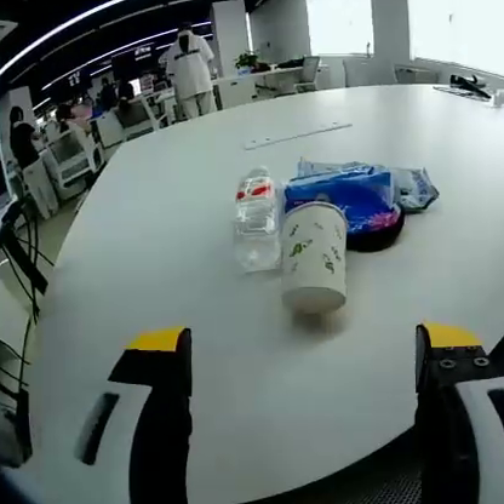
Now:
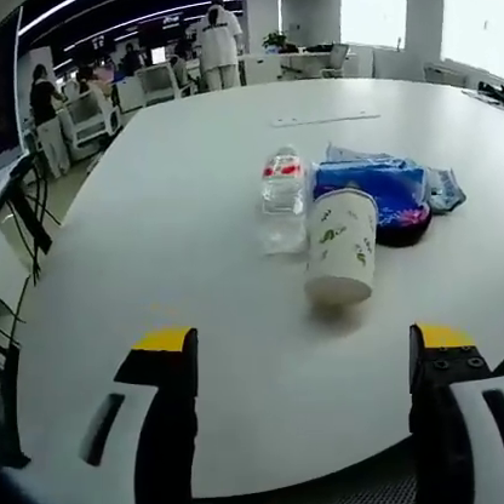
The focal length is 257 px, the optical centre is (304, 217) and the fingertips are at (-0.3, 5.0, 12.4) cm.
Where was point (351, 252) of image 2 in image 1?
[320, 262]
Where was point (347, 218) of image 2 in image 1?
[313, 230]
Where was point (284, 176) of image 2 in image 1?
[255, 197]
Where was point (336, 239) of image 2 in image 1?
[304, 251]
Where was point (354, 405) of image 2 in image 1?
[341, 408]
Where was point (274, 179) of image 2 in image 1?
[246, 201]
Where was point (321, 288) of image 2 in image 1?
[297, 300]
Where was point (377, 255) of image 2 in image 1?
[349, 261]
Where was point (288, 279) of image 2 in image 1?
[267, 294]
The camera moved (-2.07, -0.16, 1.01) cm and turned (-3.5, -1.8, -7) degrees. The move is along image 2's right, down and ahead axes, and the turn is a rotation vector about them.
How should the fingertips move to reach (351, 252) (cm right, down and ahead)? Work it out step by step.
Same point in image 1: (320, 262)
Lens distortion: small
With the camera's turn undone = (320, 262) rotated by (3.5, 1.8, 7) degrees = (323, 248)
Parallax in x = 323 − 351 = -28 px
Pixels from centre = 323 − 304 = 19 px
Depth = (focal length × move right − pixels from centre × move ahead) / parallax = (257 × (-2.07) − 19 × 1.01) / (-28) = (-531.99 − 19.19) / (-28) = -551.18 / (-28) = 19.7 cm
Right of the camera ≈ 3.7 cm
Down from the camera ≈ 2.8 cm
From the fingertips = (right, down, depth) − fingertips = (3.7, 2.8, 19.7) − (-0.3, 5.0, 12.4) = (4.0, -2.2, 7.3) cm
Is that point where the fingertips would close? no
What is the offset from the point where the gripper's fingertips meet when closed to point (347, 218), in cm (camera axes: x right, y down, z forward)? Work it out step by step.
Same point in image 1: (313, 230)
Lens distortion: small
With the camera's turn undone = (313, 230) rotated by (3.5, 1.8, 7) degrees = (320, 216)
Parallax in x = 320 − 347 = -27 px
Pixels from centre = 320 − 304 = 16 px
Depth = (focal length × move right − pixels from centre × move ahead) / parallax = (257 × (-2.07) − 16 × 1.01) / (-27) = (-531.99 − 16.16) / (-27) = -548.15 / (-27) = 20.3 cm
Right of the camera = (x − centre x) × depth / focal length = (347 − 304) × 20.3 / 257 = 3.4 cm
Down from the camera = (y − centre y) × depth / focal length = (218 − 217) × 20.3 / 257 = 0.1 cm
From the fingertips = (right, down, depth) − fingertips = (3.4, 0.1, 20.3) − (-0.3, 5.0, 12.4) = (3.7, -4.9, 7.9) cm
Is that point where the fingertips would close? no
